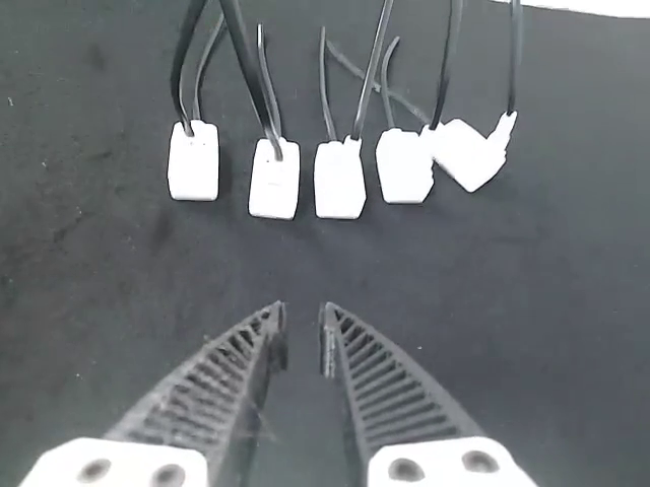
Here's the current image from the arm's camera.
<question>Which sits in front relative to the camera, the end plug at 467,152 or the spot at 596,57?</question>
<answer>the end plug at 467,152</answer>
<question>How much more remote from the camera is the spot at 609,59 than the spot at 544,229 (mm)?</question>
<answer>86 millimeters</answer>
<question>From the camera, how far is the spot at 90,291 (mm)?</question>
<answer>254 millimeters</answer>
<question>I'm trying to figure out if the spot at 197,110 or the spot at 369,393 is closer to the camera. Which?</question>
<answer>the spot at 369,393</answer>
